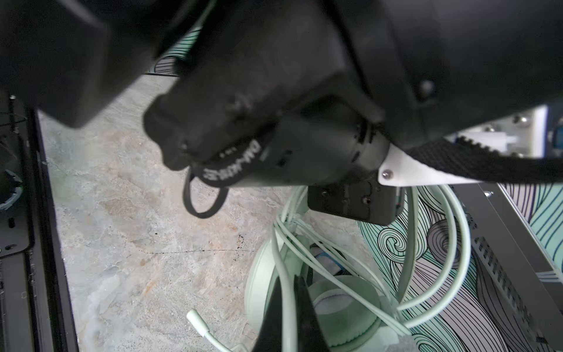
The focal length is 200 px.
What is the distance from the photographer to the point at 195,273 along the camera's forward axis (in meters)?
0.41

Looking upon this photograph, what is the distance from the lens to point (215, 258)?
441 mm

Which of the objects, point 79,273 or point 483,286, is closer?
point 79,273

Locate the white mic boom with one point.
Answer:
[198, 323]

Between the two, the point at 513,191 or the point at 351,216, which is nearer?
the point at 351,216

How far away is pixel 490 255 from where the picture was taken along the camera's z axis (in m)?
0.36

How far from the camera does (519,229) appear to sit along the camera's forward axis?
0.41m

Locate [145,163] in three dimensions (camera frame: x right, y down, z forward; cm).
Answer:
(-32.3, -2.1, 44.5)

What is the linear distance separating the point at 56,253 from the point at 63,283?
0.159ft

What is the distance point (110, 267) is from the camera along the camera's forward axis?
34.9cm

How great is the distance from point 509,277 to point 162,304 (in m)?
0.62

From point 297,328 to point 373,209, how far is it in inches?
3.52

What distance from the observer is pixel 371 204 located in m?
0.13

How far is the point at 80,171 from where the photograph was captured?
1.250 ft

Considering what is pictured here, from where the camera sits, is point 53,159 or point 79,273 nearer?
point 79,273

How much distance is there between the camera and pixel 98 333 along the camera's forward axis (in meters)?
0.31

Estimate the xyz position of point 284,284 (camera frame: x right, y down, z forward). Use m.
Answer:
(-0.002, 0.044, 0.084)

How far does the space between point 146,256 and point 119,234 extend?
0.203 ft
